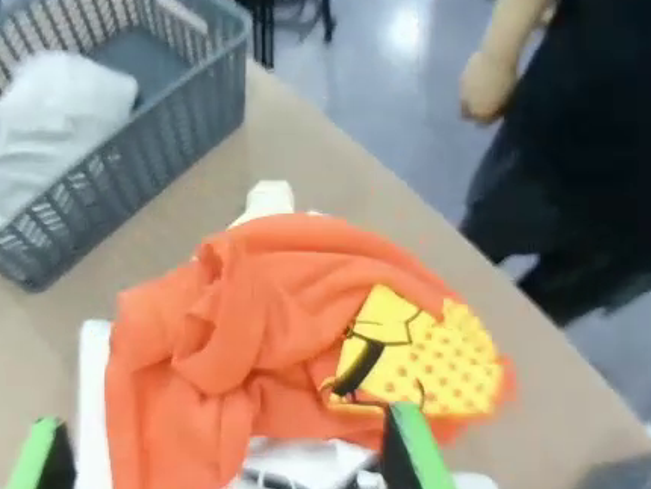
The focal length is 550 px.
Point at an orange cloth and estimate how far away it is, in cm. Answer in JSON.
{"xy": [227, 342], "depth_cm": 31.2}
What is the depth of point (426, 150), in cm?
151.5
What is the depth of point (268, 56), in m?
1.50
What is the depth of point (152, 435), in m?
0.33
